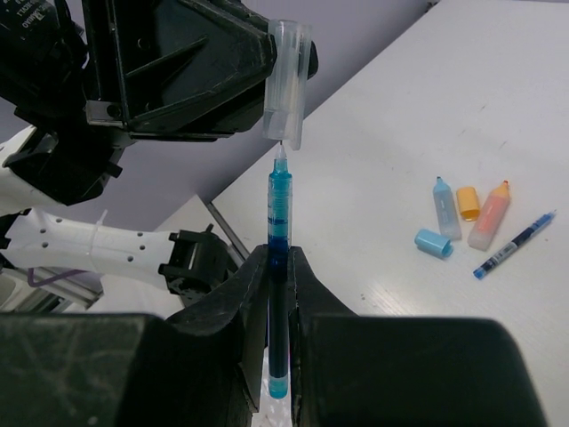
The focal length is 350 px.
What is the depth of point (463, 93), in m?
0.582
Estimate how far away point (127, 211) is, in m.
0.691
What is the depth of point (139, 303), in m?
0.637
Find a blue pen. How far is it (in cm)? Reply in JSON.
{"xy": [530, 231], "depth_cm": 40.4}
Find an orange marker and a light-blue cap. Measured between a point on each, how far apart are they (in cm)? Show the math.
Orange marker: pixel (496, 204), depth ≈ 43.4 cm
Light-blue cap: pixel (433, 244), depth ≈ 43.6 cm
Difference across the image ≈ 9.4 cm
Depth difference = 43.6 - 43.4 = 0.2 cm
Straight-line distance = sqrt(difference across the image^2 + depth difference^2) = sqrt(9.4^2 + 0.2^2) = 9.4 cm
